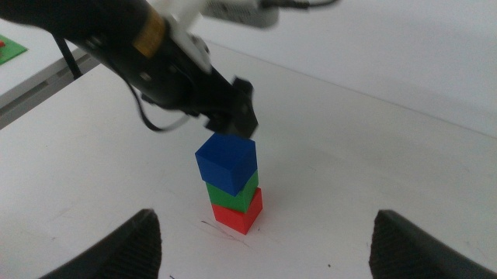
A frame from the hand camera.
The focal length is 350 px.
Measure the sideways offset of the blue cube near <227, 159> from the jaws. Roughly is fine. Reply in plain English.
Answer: The lateral shift required before the jaws line up with the blue cube near <227, 159> is 1 in to the left.
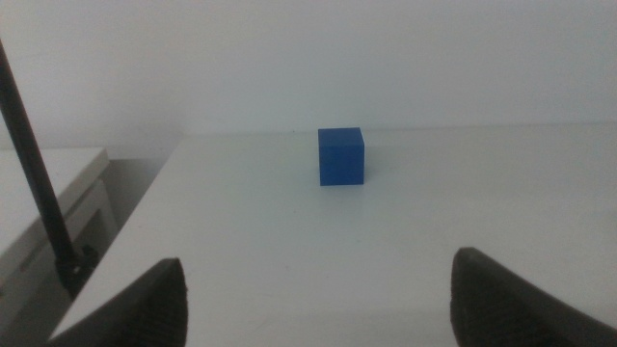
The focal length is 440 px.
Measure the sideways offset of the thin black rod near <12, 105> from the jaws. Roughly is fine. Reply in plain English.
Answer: The lateral shift required before the jaws line up with the thin black rod near <12, 105> is 11 in to the left.
